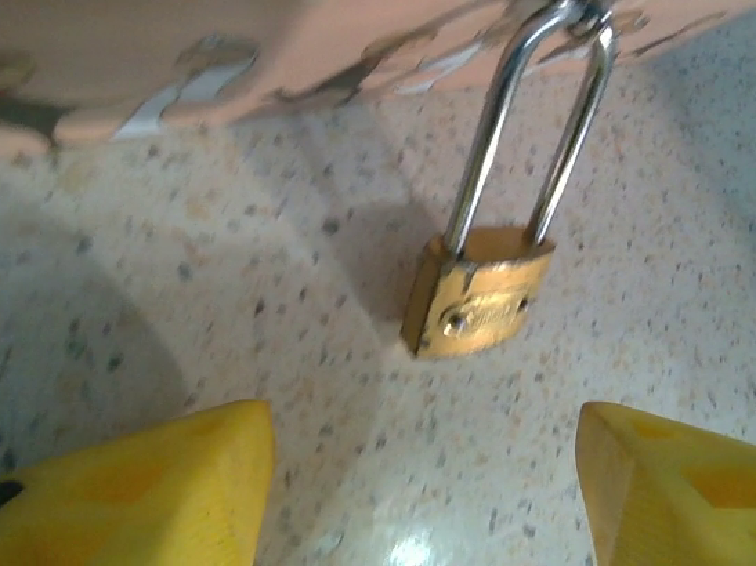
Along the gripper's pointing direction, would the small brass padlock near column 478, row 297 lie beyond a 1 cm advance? Yes
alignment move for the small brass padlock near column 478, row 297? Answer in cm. Right 1.1 cm, up 1.3 cm
